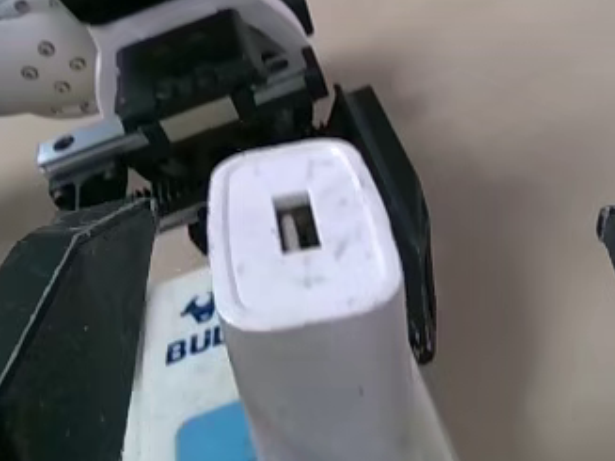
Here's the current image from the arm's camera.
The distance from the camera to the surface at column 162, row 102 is 175 millimeters.
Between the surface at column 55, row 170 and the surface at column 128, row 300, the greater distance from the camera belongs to the surface at column 55, row 170.
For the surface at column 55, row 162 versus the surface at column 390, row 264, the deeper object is the surface at column 55, row 162.
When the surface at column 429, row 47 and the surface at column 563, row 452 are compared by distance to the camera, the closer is the surface at column 563, row 452.
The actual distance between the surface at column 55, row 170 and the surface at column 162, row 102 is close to 35 millimeters.
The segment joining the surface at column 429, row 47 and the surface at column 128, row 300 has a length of 231 millimeters.
